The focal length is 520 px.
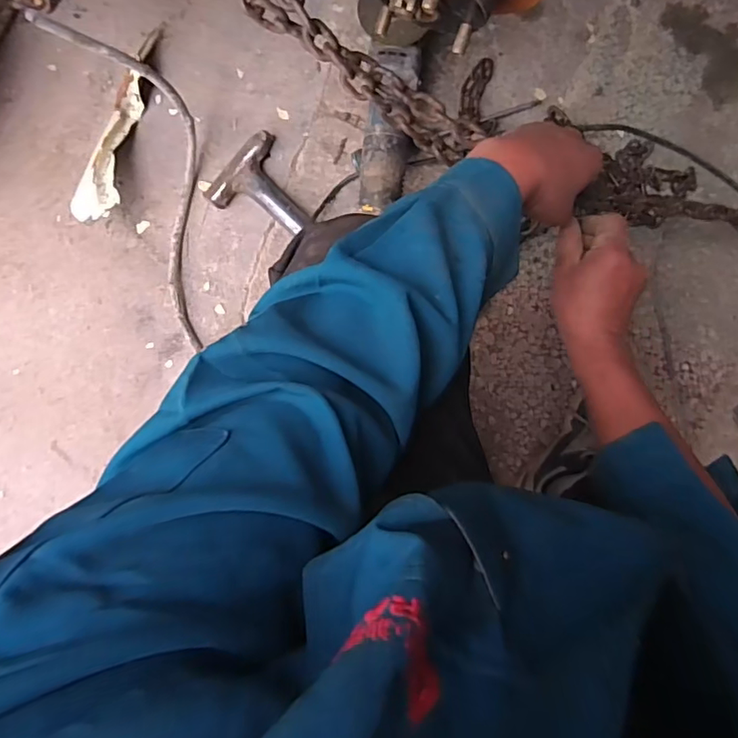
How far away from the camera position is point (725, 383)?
0.732 meters

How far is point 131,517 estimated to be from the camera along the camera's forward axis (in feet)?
0.679

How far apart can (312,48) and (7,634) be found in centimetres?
44.8

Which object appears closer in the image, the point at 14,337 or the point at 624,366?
the point at 624,366

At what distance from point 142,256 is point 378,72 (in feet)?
1.568

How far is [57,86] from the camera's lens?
76.0 centimetres

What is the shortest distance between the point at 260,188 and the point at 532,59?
1.318 ft

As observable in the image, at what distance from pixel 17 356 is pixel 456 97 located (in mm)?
775

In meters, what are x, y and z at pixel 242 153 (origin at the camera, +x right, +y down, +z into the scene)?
(-0.167, -0.294, 0.688)

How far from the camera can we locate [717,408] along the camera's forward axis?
74.7 centimetres

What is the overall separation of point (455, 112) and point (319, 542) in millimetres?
598

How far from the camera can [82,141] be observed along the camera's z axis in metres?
0.769

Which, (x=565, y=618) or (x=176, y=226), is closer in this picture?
(x=565, y=618)

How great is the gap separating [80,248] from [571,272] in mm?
704

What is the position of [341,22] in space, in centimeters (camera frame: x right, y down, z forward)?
(-3.5, -46.1, 63.9)

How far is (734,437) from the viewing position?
0.755 metres

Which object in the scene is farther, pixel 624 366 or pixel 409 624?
pixel 624 366

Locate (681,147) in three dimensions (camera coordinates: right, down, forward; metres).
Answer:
(0.430, -0.306, 0.642)

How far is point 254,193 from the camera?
684 millimetres

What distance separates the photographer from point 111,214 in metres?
0.775

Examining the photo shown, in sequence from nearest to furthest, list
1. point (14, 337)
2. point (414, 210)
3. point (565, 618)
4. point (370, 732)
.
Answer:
point (370, 732) → point (565, 618) → point (414, 210) → point (14, 337)

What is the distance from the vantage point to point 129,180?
2.500ft

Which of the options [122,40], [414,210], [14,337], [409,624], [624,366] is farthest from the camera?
[14,337]
